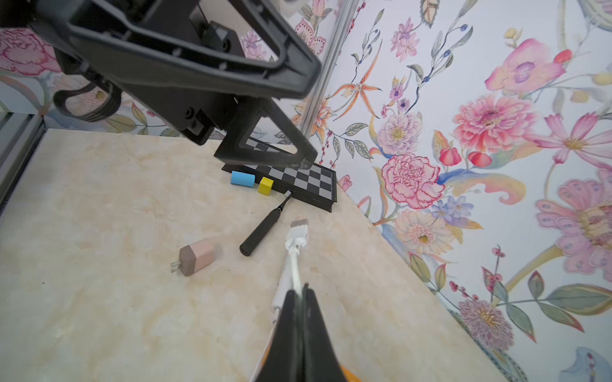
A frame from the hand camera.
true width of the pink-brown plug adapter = 4.0 cm
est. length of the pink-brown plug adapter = 7.4 cm
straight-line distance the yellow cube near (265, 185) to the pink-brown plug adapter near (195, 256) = 24.4 cm
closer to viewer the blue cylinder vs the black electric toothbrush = The black electric toothbrush
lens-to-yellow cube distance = 53.3 cm
